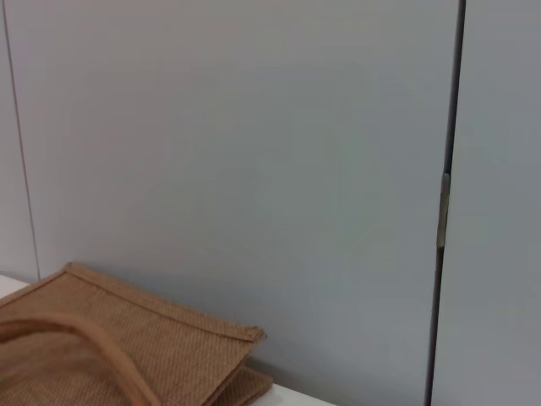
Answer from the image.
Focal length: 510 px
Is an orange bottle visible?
No

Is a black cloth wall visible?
No

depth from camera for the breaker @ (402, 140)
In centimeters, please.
Can't see any breaker

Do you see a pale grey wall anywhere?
Yes

